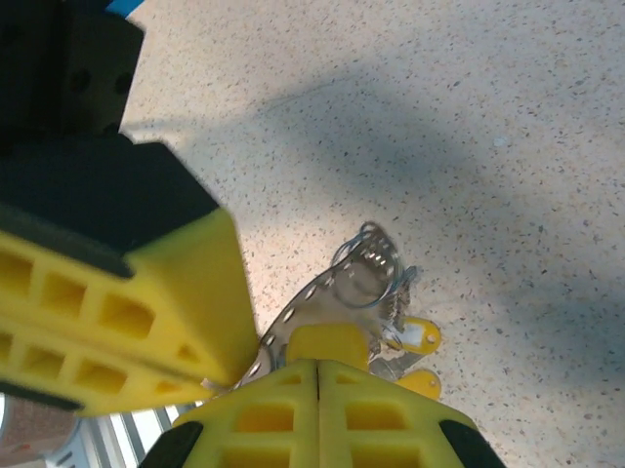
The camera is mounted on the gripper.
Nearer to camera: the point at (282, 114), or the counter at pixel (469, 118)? counter at pixel (469, 118)
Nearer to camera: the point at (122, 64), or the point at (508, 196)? point at (122, 64)
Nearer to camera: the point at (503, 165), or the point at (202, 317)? point at (202, 317)
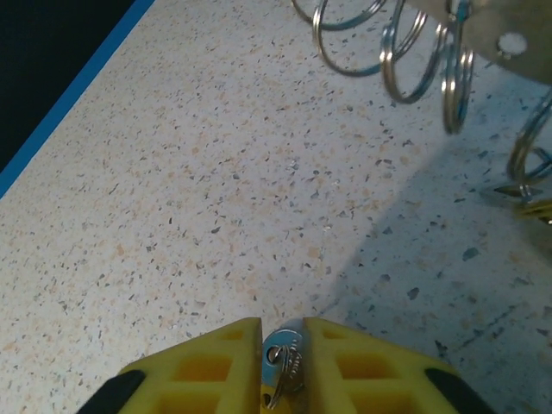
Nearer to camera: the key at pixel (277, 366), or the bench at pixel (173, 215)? key
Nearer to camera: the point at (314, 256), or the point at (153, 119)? point at (314, 256)
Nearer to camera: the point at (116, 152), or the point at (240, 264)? point at (240, 264)
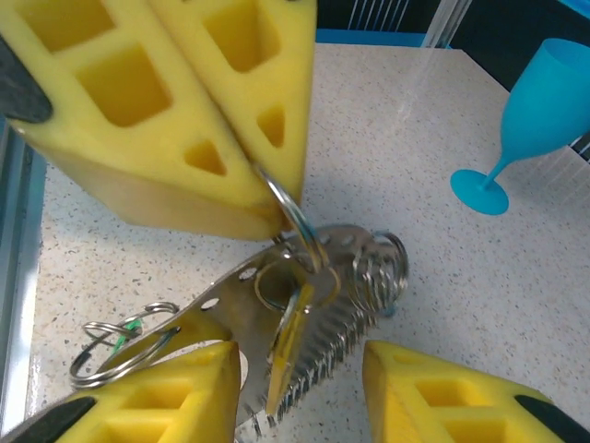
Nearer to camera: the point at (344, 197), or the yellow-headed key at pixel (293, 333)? yellow-headed key at pixel (293, 333)
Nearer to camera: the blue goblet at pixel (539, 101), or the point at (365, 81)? blue goblet at pixel (539, 101)
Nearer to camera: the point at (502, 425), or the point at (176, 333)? point at (502, 425)
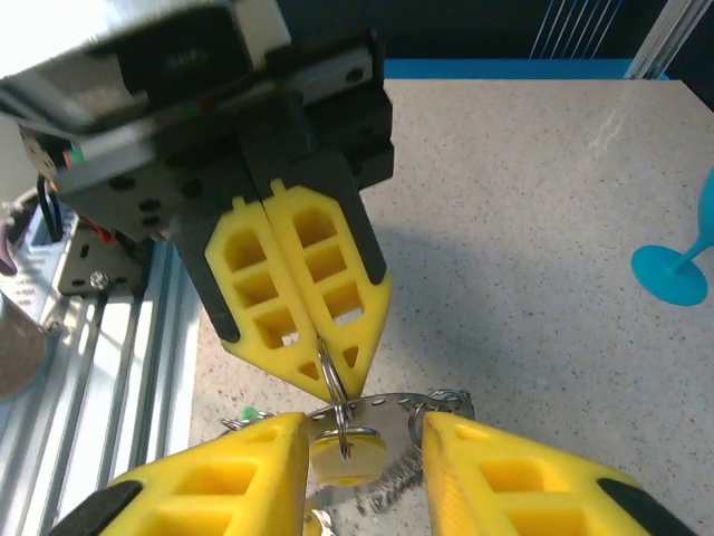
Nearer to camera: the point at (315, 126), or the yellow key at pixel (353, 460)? yellow key at pixel (353, 460)
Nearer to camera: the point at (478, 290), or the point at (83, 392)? point at (83, 392)
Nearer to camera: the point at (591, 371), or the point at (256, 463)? point at (256, 463)
